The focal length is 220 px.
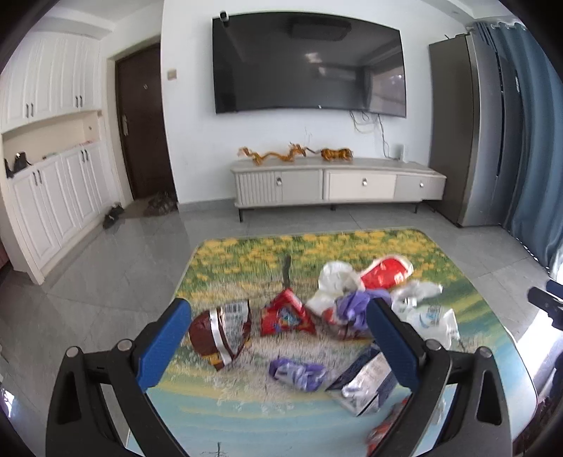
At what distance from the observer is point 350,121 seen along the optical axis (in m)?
1.52

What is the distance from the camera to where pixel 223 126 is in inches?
59.13

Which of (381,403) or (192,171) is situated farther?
(192,171)

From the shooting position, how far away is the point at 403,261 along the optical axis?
355mm

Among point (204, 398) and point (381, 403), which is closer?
point (381, 403)

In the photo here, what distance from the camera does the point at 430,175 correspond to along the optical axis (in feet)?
4.78

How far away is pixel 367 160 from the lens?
159.9 cm

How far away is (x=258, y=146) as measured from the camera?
1.60 meters

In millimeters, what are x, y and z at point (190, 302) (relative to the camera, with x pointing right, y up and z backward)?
(-155, -114, -345)

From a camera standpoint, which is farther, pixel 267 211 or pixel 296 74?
pixel 267 211

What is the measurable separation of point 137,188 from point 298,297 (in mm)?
2806

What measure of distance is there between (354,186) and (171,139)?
1.53 metres

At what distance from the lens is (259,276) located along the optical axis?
0.40 meters

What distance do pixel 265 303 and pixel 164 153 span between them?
243.7cm

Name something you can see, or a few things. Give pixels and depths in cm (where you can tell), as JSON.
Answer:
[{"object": "table", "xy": [246, 260], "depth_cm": 44.5}, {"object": "grey fridge", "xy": [468, 134]}, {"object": "blue-and-silver carton", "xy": [366, 385], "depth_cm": 19.7}, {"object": "brown foil wrapper", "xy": [220, 332], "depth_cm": 27.6}, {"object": "low TV cabinet", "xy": [338, 185], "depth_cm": 149.5}, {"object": "red snack packet", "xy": [287, 315], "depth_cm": 28.6}]

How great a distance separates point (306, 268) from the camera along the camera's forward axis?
41.6 cm

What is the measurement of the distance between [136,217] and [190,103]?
1262mm

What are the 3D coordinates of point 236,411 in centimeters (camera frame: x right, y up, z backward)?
(-4.9, -20.2, -18.6)
